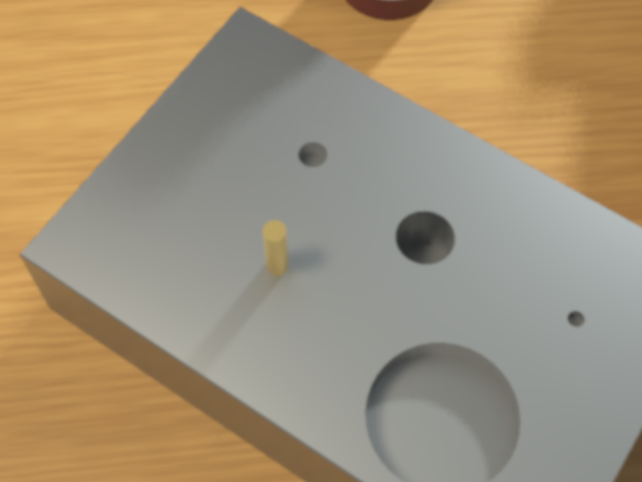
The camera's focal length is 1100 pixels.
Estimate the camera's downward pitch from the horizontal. About 64°.
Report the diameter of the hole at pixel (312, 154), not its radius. About 1 cm.
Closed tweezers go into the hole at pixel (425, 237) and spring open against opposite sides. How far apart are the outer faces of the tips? About 2 cm.
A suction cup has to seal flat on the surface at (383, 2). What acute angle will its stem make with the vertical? About 89°.
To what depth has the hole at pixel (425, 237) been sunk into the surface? About 3 cm.
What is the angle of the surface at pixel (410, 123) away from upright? About 90°.
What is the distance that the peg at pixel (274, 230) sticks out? About 3 cm.
